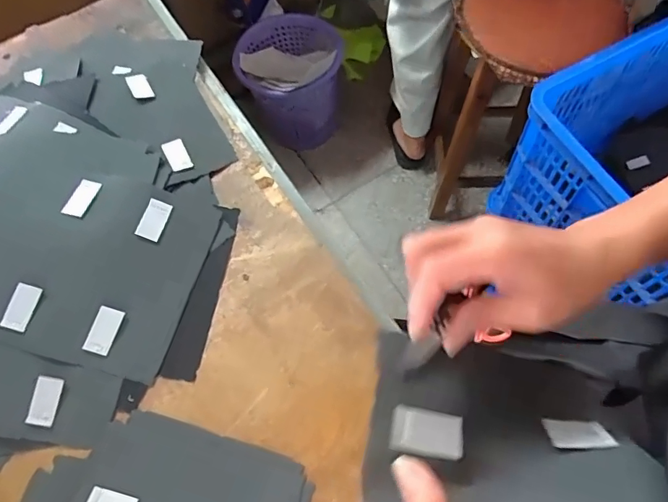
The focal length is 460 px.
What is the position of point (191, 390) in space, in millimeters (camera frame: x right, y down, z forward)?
(-116, 114, 382)

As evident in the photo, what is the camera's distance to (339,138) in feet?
4.799

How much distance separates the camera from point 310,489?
1.130ft

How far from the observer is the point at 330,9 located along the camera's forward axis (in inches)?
63.73

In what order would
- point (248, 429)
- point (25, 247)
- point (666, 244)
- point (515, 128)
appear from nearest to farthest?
point (666, 244), point (248, 429), point (25, 247), point (515, 128)

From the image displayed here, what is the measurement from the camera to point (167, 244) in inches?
16.66

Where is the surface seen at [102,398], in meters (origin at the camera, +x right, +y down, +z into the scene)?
(-0.185, 0.118, 0.379)

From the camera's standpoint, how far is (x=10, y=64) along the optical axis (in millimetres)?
579

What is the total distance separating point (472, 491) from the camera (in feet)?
0.770

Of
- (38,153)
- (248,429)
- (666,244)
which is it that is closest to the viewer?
(666,244)

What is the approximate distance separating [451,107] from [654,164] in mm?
536

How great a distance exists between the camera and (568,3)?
1003mm

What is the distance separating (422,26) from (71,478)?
3.463 ft

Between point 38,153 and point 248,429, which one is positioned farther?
point 38,153

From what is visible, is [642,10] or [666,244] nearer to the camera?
[666,244]

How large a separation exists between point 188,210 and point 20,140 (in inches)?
7.22

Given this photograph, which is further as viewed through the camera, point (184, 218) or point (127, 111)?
point (127, 111)

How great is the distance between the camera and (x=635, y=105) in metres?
0.912

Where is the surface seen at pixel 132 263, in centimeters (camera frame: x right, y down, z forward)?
(-17.5, 1.1, 40.9)

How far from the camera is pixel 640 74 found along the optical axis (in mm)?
799

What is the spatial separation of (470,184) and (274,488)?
978 millimetres

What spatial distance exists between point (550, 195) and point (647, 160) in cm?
32.3

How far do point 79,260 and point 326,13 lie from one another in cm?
151.8
